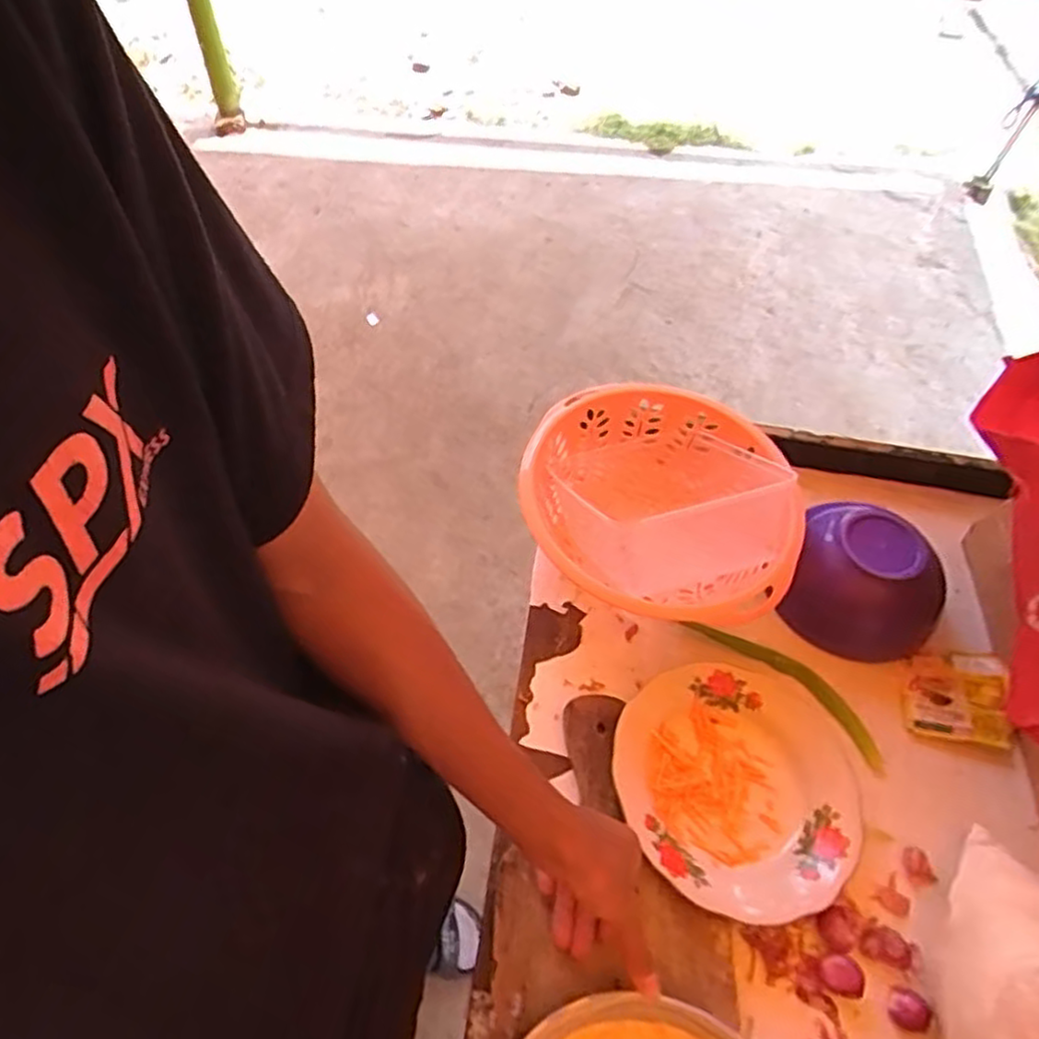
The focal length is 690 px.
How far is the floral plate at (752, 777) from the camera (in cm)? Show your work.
Opposite edges: (742, 664), (742, 923)
True size ≈ 21.0 cm
Apparent size = 923 - 664 = 259 px
Distance from the camera = focal length * true size / apparent size = 690 * 21.0 / 259 = 55.9 cm
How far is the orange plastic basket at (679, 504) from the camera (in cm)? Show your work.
Opposite edges: (519, 504), (806, 504)
True size ≈ 27.9 cm
Apparent size = 806 - 519 = 287 px
Distance from the camera = focal length * true size / apparent size = 690 * 27.9 / 287 = 67.1 cm
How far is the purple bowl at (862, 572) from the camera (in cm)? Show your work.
Opposite edges: (777, 606), (944, 606)
True size ≈ 15.1 cm
Apparent size = 944 - 777 = 167 px
Distance from the camera = focal length * true size / apparent size = 690 * 15.1 / 167 = 62.4 cm
